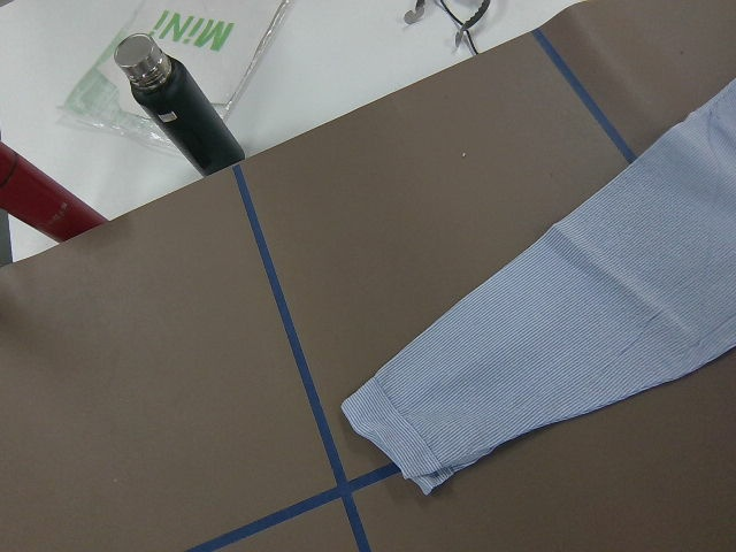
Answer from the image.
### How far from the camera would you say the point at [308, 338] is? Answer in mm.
556 mm.

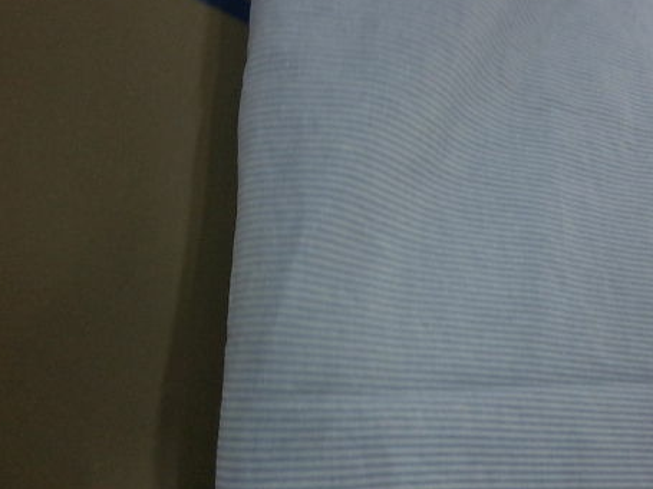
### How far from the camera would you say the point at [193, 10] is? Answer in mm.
228 mm.

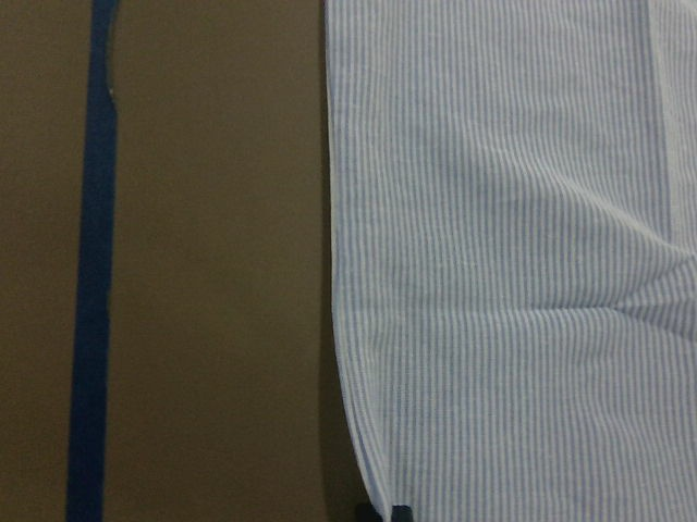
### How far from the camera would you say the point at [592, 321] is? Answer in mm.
186 mm.

